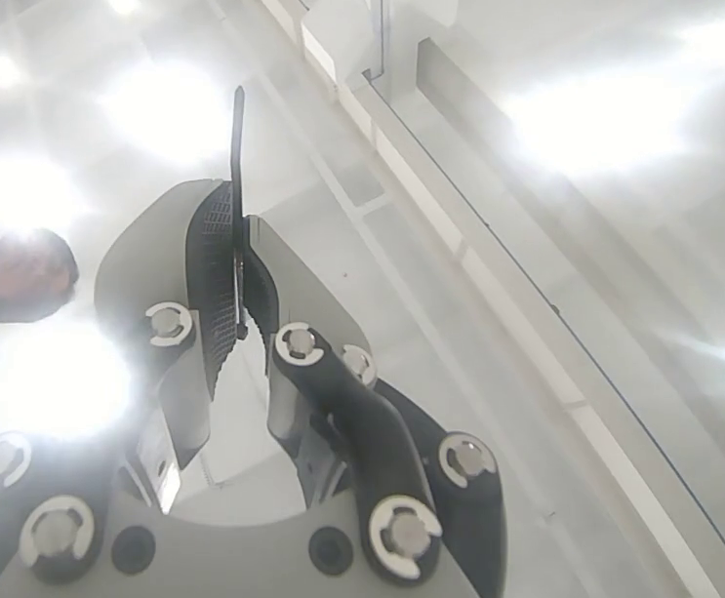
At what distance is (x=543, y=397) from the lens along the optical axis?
505.2 cm

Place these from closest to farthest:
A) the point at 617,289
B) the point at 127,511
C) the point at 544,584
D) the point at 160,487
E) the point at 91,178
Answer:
the point at 127,511 → the point at 160,487 → the point at 544,584 → the point at 617,289 → the point at 91,178

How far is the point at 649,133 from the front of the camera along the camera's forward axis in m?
4.291

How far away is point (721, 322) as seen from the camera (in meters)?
4.365

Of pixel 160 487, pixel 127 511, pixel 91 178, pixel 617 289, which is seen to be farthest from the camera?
pixel 91 178

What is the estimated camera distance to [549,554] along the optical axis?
172.99 inches

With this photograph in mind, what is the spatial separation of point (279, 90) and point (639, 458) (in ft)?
17.618

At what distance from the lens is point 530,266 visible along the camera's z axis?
4.875m

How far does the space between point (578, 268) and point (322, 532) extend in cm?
525.8

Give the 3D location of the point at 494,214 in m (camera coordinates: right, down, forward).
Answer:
(1.297, -0.861, 5.043)

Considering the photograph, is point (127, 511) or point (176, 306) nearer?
point (127, 511)

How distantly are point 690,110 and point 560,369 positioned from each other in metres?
2.342

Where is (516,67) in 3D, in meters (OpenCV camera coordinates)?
(1.521, -2.258, 4.739)

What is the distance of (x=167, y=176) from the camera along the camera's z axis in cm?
551.7

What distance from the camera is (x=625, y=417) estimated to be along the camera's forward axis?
14.656ft

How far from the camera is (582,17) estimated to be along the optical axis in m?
4.316

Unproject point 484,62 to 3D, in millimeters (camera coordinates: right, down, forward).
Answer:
(1271, -2413, 4894)

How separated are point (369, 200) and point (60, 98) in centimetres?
451.2

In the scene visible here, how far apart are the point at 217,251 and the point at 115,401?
0.161 ft

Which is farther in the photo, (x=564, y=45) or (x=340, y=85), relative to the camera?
(x=340, y=85)

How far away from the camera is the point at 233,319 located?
12.0cm

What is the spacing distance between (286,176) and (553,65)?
3013mm

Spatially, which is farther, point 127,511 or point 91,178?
point 91,178
